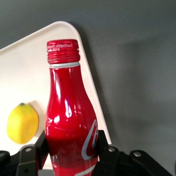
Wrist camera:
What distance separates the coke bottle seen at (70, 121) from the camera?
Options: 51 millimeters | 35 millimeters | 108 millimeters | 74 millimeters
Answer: 108 millimeters
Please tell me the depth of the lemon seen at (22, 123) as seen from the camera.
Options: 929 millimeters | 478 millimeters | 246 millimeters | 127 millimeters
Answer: 246 millimeters
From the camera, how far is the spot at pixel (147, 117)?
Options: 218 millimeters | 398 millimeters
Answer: 218 millimeters
